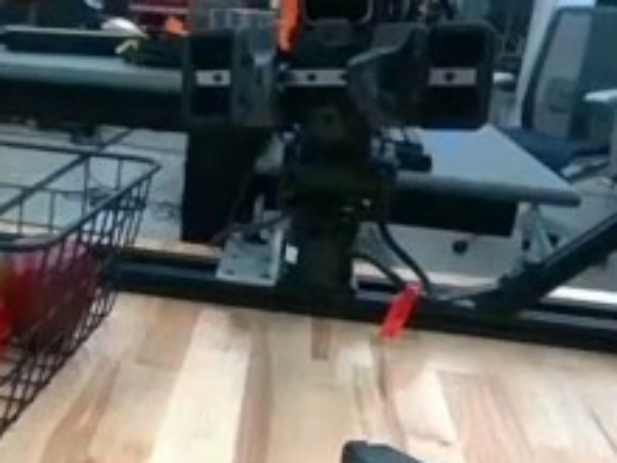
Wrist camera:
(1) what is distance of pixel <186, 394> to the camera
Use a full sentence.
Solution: Relative to the camera, pixel <186, 394> sits at a depth of 0.576 metres.
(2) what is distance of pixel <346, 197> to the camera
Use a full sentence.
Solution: Relative to the camera, pixel <346, 197> sits at a depth of 0.742 metres.
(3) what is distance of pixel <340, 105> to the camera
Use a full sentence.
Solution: Relative to the camera, pixel <340, 105> sits at a depth of 0.597 metres.
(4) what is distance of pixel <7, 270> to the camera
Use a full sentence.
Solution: Relative to the camera, pixel <7, 270> sits at a depth of 0.566 metres.
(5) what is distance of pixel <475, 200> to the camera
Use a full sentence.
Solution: Relative to the camera, pixel <475, 200> sits at a depth of 1.123 metres.
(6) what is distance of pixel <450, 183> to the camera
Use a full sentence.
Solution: Relative to the camera, pixel <450, 183> sits at a depth of 1.106 metres.
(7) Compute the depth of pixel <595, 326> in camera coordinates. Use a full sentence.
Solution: In this image, the depth of pixel <595, 326> is roughly 0.766 metres.
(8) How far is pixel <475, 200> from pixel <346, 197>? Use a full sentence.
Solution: The estimated distance from pixel <346, 197> to pixel <475, 200> is 0.411 metres.
